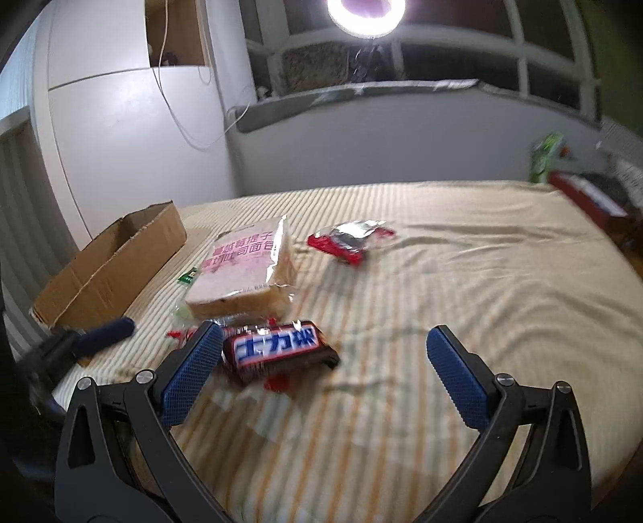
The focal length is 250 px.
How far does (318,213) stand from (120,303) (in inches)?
10.91

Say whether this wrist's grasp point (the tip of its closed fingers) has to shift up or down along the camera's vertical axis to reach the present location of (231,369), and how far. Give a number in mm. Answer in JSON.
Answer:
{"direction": "down", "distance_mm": 23}

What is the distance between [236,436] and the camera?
0.357 feet

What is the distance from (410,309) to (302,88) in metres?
1.43

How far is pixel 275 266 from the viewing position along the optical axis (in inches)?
7.22

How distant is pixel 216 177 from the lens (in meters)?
0.73

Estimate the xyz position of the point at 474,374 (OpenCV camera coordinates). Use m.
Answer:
(0.051, 0.040, 0.065)

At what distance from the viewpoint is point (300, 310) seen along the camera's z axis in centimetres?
19.0

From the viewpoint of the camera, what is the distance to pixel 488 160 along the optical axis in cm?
65.8

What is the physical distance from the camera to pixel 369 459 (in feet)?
0.30

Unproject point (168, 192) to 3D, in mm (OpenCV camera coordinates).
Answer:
(-394, -161, 533)

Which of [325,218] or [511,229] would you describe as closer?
[511,229]

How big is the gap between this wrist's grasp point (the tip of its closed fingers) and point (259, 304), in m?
0.06

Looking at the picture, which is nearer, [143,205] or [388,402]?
[388,402]

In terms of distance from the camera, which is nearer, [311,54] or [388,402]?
[388,402]

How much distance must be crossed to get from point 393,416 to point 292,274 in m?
0.14

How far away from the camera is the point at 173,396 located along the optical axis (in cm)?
6.0

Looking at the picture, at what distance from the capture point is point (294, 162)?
802 millimetres

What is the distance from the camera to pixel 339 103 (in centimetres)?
66.0

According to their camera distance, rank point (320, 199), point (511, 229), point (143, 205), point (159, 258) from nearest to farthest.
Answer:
point (511, 229) < point (159, 258) < point (320, 199) < point (143, 205)

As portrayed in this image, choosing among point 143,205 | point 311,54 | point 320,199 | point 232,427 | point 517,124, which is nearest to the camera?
point 232,427

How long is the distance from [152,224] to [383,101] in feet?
2.27

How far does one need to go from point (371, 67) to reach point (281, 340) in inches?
35.79

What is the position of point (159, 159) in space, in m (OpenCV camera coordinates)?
(-0.406, -0.238, 0.488)

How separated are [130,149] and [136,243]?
343 mm

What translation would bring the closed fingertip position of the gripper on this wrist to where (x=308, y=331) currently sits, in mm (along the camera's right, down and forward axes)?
(-9, 9, 14)

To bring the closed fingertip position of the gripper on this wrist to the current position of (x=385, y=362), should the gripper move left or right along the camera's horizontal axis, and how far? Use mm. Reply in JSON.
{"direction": "right", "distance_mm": 38}
